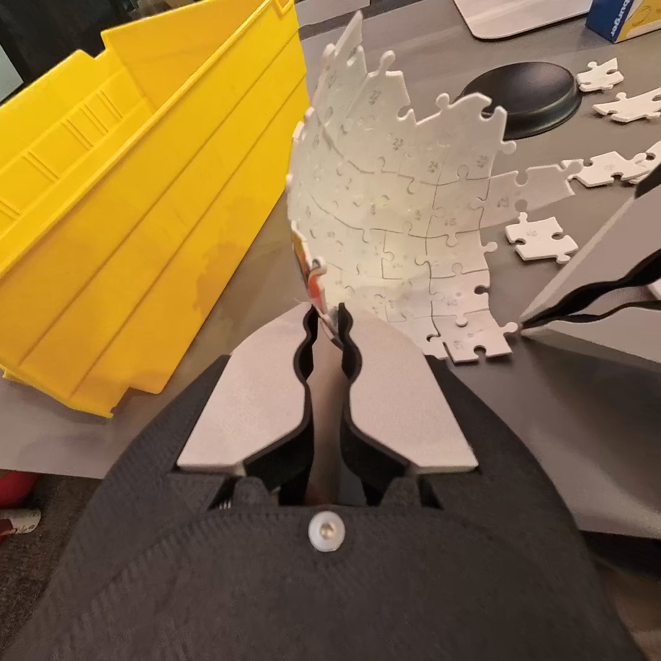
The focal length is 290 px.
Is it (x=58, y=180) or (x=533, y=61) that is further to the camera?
(x=58, y=180)

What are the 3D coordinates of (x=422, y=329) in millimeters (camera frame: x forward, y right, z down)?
(154, 49, 0)

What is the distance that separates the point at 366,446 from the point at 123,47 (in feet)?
1.331

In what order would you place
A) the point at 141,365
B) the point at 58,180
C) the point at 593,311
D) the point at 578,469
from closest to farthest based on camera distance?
1. the point at 578,469
2. the point at 593,311
3. the point at 141,365
4. the point at 58,180

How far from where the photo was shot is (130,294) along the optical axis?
14.4 centimetres

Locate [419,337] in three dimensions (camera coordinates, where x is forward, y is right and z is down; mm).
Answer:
(152, 46, 3)

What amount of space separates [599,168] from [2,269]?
294 mm

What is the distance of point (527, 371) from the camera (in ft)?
0.445

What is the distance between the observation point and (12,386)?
22.0cm

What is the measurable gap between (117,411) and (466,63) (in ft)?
1.357

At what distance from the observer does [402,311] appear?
160 mm

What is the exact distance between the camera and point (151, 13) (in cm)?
277.5

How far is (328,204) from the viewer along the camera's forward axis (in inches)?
5.13

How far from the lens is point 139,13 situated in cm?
284.6

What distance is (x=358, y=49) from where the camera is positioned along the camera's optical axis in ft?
0.347

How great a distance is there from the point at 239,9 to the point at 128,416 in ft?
0.987

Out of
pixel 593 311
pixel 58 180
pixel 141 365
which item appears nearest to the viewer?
pixel 593 311

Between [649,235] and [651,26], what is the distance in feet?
0.945

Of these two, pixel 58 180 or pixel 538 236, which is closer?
pixel 538 236

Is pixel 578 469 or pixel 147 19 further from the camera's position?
pixel 147 19

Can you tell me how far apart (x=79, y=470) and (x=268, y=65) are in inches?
11.00

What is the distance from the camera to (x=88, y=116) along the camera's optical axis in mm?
266

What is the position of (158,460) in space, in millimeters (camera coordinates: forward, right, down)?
(64, -37, 28)
